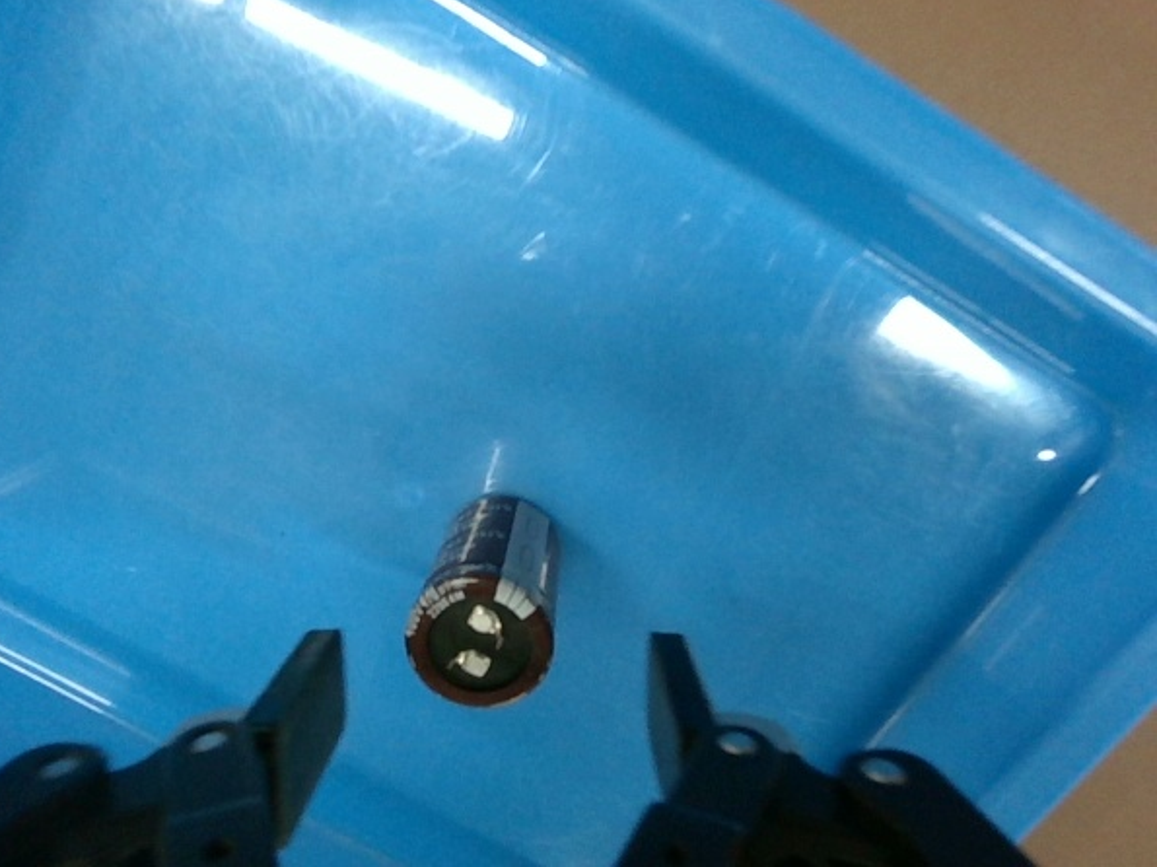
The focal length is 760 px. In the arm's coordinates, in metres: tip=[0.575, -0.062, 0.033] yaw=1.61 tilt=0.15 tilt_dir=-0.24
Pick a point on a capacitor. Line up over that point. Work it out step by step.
Capacitor: at (481, 605)
Where the gripper would land: (493, 693)
Gap right in the picture ≈ 0.000 m
Gap up in the picture ≈ 0.029 m
Picture right, in the arm's axes = (cos(yaw), sin(yaw)) = (cos(1.61), sin(1.61)) = (-0.039, 0.999)
Picture up, in the arm's axes = (-sin(yaw), cos(yaw)) = (-0.999, -0.039)
Move = gap right · picture right + gap up · picture up = 0.000 · (-0.039, 0.999) + 0.029 · (-0.999, -0.039) = (-0.029, -0.001) m
Goal = tip + move = (0.575, -0.062) + (-0.029, -0.001) = (0.546, -0.063) m
Distance to move = √((-0.029)² + (-0.001)²) = 0.029 m
Lined up to begin with (within 0.02 m)? 0.029 ≥ 0.02, so no
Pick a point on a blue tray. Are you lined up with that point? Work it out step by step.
Blue tray: at (304, 226)
Where the gripper would land: (493, 693)
Gap right in the picture ≈ -0.044 m
Gap up in the picture ≈ 0.101 m
Picture right, in the arm's axes = (cos(yaw), sin(yaw)) = (cos(1.61), sin(1.61)) = (-0.039, 0.999)
Picture up, in the arm's axes = (-sin(yaw), cos(yaw)) = (-0.999, -0.039)
Move = gap right · picture right + gap up · picture up = -0.044 · (-0.039, 0.999) + 0.101 · (-0.999, -0.039) = (-0.099, -0.048) m
Goal = tip + move = (0.575, -0.062) + (-0.099, -0.048) = (0.476, -0.110) m
Distance to move = √((-0.099)² + (-0.048)²) = 0.110 m
Lined up (within 0.02 m)? 0.110 ≥ 0.02, so no
